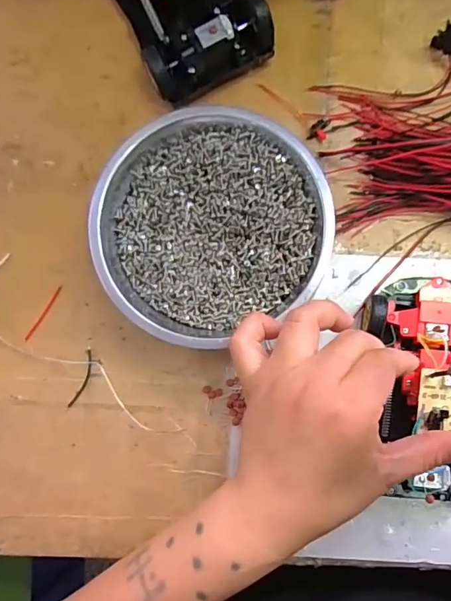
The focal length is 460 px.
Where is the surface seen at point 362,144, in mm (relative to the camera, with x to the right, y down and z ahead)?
(97, -104, 343)

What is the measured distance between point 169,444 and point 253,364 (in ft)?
0.354

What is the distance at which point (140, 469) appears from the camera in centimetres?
31.1

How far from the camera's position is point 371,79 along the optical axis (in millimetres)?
356

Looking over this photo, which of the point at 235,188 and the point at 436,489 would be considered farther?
the point at 235,188

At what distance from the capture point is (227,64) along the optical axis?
34.3 cm

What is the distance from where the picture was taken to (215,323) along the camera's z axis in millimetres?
302

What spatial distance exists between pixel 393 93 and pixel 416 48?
0.035m

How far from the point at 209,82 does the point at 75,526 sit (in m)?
0.315

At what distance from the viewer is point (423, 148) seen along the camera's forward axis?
0.320 meters

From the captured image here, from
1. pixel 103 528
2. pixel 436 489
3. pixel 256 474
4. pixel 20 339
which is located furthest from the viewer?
pixel 20 339

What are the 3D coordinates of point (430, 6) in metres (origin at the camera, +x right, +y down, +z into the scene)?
(0.147, -0.201, 0.363)

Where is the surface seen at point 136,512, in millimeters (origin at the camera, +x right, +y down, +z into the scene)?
(-62, 148, 306)

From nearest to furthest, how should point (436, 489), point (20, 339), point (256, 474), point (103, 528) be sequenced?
point (256, 474) < point (436, 489) < point (103, 528) < point (20, 339)

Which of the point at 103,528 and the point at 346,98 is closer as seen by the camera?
the point at 103,528

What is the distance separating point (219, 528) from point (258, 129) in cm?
23.9

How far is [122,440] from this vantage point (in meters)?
0.316

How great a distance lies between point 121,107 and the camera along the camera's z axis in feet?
1.211

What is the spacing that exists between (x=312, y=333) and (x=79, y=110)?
0.242m

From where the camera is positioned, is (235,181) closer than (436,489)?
No

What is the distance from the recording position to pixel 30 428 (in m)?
0.324

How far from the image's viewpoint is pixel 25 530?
0.310 metres

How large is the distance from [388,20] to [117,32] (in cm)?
19.1
